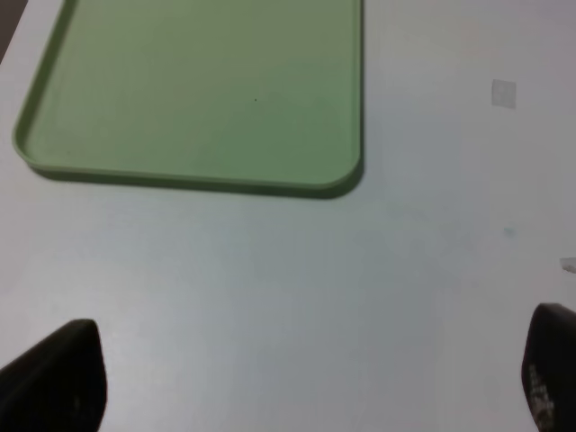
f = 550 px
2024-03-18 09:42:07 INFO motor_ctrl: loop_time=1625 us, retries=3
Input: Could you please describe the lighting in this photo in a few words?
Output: Fairly soft and even.
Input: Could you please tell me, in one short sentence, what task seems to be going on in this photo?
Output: No clear task is visible, though the gripper seems to be open above a table.
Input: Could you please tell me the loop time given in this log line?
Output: 1625 us
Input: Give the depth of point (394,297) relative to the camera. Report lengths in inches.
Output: It's 14.8 in away.
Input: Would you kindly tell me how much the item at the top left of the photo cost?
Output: I can't tell from the photo.
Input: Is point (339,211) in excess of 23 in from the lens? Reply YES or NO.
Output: NO
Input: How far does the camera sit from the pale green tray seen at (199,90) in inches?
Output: 18.0 in or so.
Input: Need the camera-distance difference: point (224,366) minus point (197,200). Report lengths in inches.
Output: That's about -2.4 in.
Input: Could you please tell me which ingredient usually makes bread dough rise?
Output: Yeast, usually.
